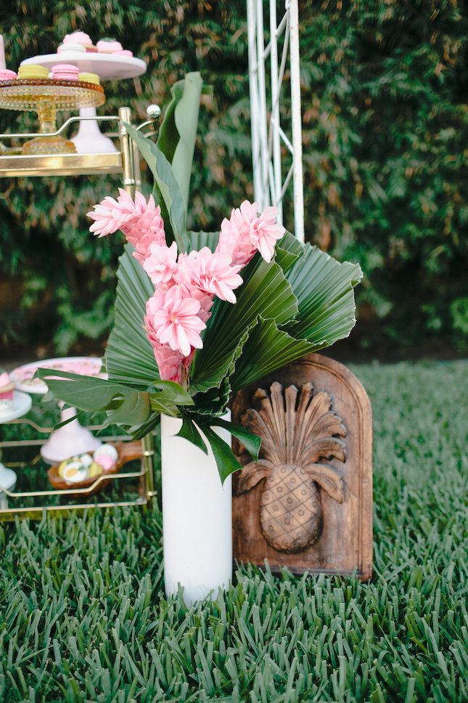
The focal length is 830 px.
true distance the wooden tray at <99, 484> to the arched wooden plaque at <305, 471> ... 41.2 cm
nearer to lens (the pink flower cluster at <185, 270> / pixel <32, 84>) ... the pink flower cluster at <185, 270>
the large banana leaf at <174, 155> camera distance ... 121.6 cm
the white plate at <94, 63> depth (from camera) ... 132.7 cm
the white cylindrical vase at <194, 515> z-depth ... 116.3 cm
